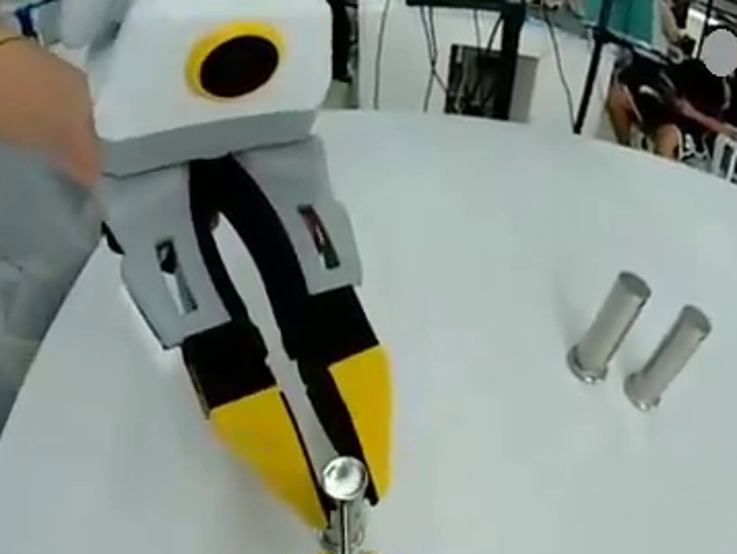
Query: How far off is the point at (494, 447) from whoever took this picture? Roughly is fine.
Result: In this image, the depth of the point at (494, 447) is roughly 7 inches.
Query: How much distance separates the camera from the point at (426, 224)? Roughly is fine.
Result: From the lens, the point at (426, 224) is about 13 inches away.
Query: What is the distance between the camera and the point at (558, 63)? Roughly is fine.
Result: Along the camera's viewing axis, the point at (558, 63) is 67 inches out.
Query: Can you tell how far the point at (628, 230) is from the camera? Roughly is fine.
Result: From the lens, the point at (628, 230) is about 14 inches away.
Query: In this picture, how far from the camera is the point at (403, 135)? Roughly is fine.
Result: The point at (403, 135) sits 18 inches from the camera.
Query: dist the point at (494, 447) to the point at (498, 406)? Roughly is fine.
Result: Going straight from the point at (494, 447) to the point at (498, 406) covers 1 inch.
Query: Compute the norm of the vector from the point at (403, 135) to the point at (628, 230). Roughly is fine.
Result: distance from the point at (403, 135) to the point at (628, 230) is roughly 10 inches
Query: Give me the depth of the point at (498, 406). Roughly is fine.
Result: The point at (498, 406) has a depth from the camera of 8 inches.
